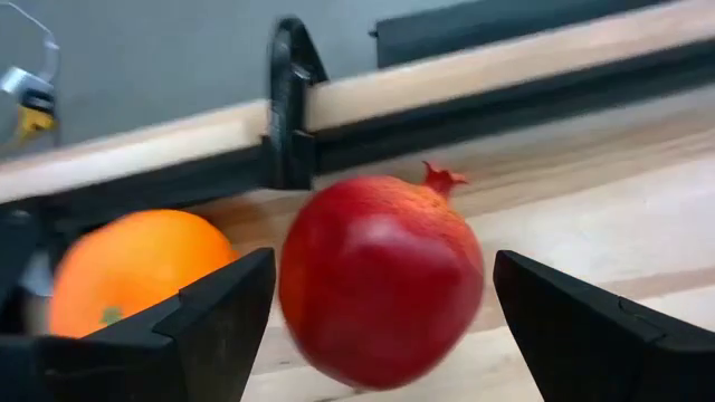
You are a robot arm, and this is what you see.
fingertips to the orange, forward component along the gripper's axis only?
Answer: For the fingertips to be even with the orange, the arm must advance 23 mm.
Which side of the fingers is the fruit on, and how far over?
Answer: Centering the tool tip on the fruit calls for a sideways translation of 4 mm left.
Say the move that gets the fingers lined up with the orange.
Answer: The gripper is lined up with the orange once it moves 98 mm left and 14 mm down.
